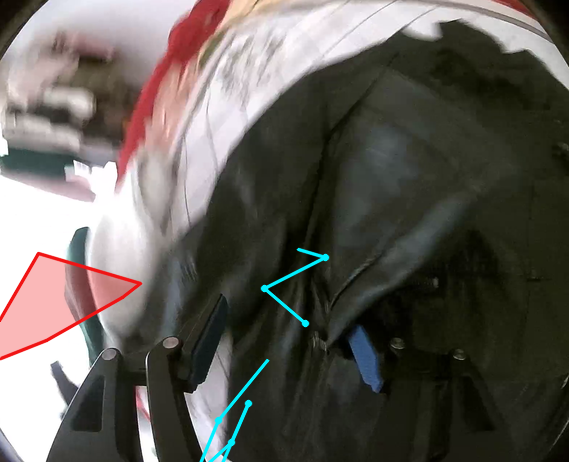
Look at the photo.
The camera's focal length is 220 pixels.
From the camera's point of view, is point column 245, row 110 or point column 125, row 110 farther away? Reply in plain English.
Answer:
Point column 125, row 110 is more distant.
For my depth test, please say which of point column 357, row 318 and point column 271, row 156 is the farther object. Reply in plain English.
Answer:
Point column 271, row 156, by depth.
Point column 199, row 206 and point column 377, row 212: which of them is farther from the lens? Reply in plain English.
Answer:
point column 199, row 206
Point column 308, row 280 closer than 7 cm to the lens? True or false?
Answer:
False.
